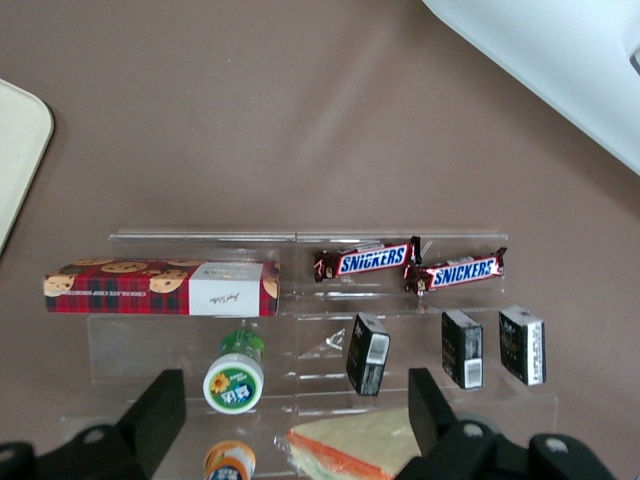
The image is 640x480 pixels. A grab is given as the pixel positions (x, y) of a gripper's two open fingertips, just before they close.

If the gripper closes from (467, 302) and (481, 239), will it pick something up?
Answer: No

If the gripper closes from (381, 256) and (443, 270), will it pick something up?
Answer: No

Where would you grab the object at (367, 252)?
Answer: [[402, 294], [412, 228]]

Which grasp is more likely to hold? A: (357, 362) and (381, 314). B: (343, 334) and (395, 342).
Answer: B

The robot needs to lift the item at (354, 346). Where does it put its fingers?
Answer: [[333, 351], [398, 356]]

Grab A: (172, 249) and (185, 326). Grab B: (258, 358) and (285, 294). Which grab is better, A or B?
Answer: A

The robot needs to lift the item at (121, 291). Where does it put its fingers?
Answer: [[159, 321], [186, 254]]

